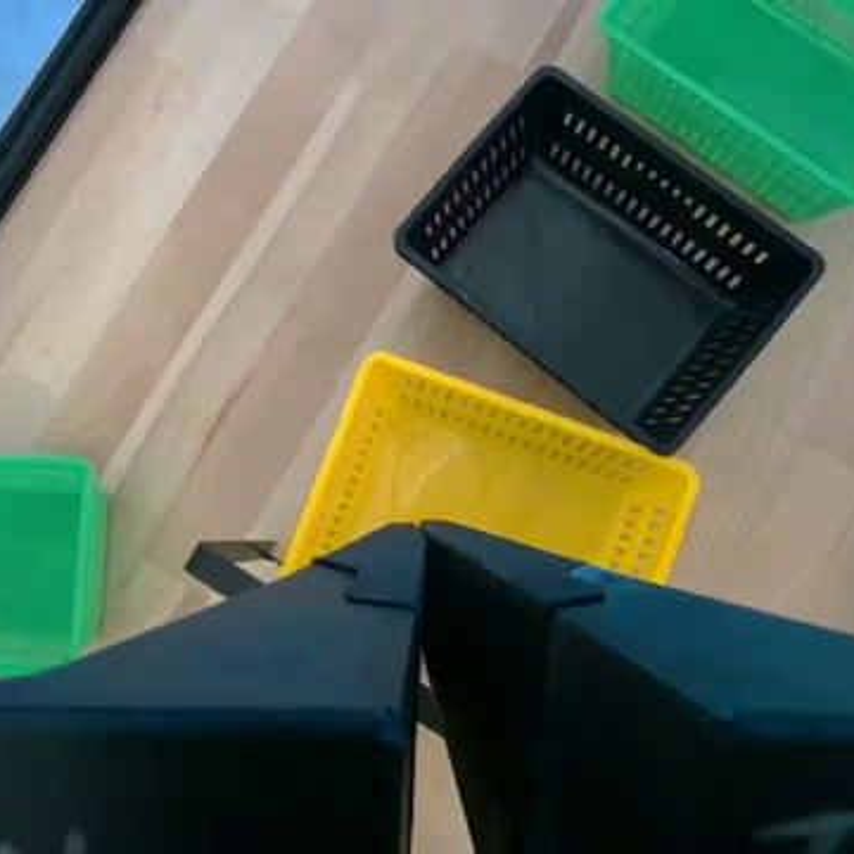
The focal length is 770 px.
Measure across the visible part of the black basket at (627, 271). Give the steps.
Physical span ≈ 15.6 cm
Edge pixels: (473, 147), (746, 363)
Span in pixels = sqrt((746 - 473)^2 + (363 - 147)^2) = 348 px
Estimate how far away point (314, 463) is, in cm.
44.0
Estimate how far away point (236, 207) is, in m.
0.465
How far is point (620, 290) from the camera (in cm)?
40.3
